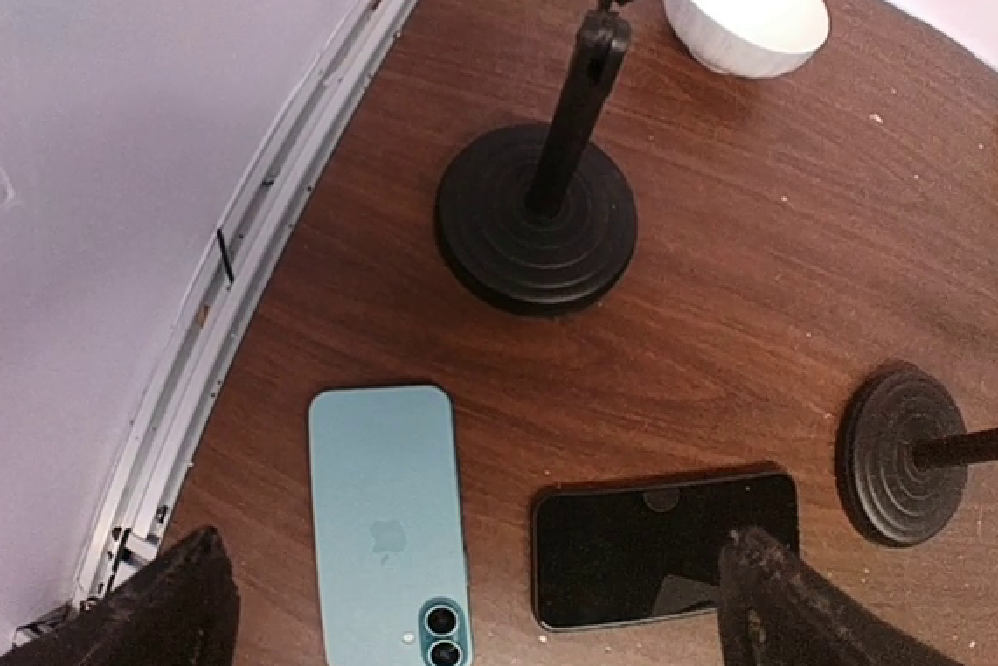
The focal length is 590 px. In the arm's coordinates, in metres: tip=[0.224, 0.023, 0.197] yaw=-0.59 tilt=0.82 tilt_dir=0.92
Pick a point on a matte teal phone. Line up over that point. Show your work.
Matte teal phone: pixel (392, 567)
Spot straight below the gripper: (455, 523)
Gap right in the image ≈ -0.030 m
Gap up in the image ≈ -0.022 m
Image right, in the arm's axes = (cos(yaw), sin(yaw)) = (cos(-0.59), sin(-0.59)) = (0.831, -0.556)
Image up, in the arm's axes = (-sin(yaw), cos(yaw)) = (0.556, 0.831)
Move = gap right * image right + gap up * image up = -0.030 * (0.831, -0.556) + (-0.022) * (0.556, 0.831) = (-0.037, -0.002) m
New position = tip + move = (0.224, 0.023) + (-0.037, -0.002) = (0.187, 0.021) m
Distance to move = sqrt((-0.037)^2 + (-0.002)^2) = 0.037 m
Lined up before the move (within 0.02 m)? 0.037 >= 0.02, so no
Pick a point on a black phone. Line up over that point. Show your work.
Black phone: pixel (628, 553)
Spot straight below the gripper: (455, 523)
Gap right in the image ≈ 0.086 m
Gap up in the image ≈ -0.018 m
Image right, in the arm's axes = (cos(yaw), sin(yaw)) = (cos(-0.59), sin(-0.59)) = (0.831, -0.556)
Image up, in the arm's axes = (-sin(yaw), cos(yaw)) = (0.556, 0.831)
Move = gap right * image right + gap up * image up = 0.086 * (0.831, -0.556) + (-0.018) * (0.556, 0.831) = (0.061, -0.063) m
New position = tip + move = (0.224, 0.023) + (0.061, -0.063) = (0.285, -0.040) m
Distance to move = sqrt(0.061^2 + (-0.063)^2) = 0.088 m
Lined up before the move (within 0.02 m)? 0.088 >= 0.02, so no
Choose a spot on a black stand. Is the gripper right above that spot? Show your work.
Black stand: pixel (904, 448)
Spot straight below the gripper: (455, 523)
Gap right in the image ≈ 0.264 m
Gap up in the image ≈ 0.018 m
Image right, in the arm's axes = (cos(yaw), sin(yaw)) = (cos(-0.59), sin(-0.59)) = (0.831, -0.556)
Image up, in the arm's axes = (-sin(yaw), cos(yaw)) = (0.556, 0.831)
Move = gap right * image right + gap up * image up = 0.264 * (0.831, -0.556) + 0.018 * (0.556, 0.831) = (0.229, -0.132) m
New position = tip + move = (0.224, 0.023) + (0.229, -0.132) = (0.453, -0.109) m
Distance to move = sqrt(0.229^2 + (-0.132)^2) = 0.264 m
Lined up (within 0.02 m)? 0.264 >= 0.02, so no
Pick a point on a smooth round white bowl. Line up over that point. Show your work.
Smooth round white bowl: pixel (745, 11)
Spot straight below the gripper: (455, 523)
Gap right in the image ≈ 0.199 m
Gap up in the image ≈ 0.317 m
Image right, in the arm's axes = (cos(yaw), sin(yaw)) = (cos(-0.59), sin(-0.59)) = (0.831, -0.556)
Image up, in the arm's axes = (-sin(yaw), cos(yaw)) = (0.556, 0.831)
Move = gap right * image right + gap up * image up = 0.199 * (0.831, -0.556) + 0.317 * (0.556, 0.831) = (0.342, 0.153) m
New position = tip + move = (0.224, 0.023) + (0.342, 0.153) = (0.566, 0.176) m
Distance to move = sqrt(0.342^2 + 0.153^2) = 0.375 m
Lined up before the move (within 0.02 m)? 0.375 >= 0.02, so no
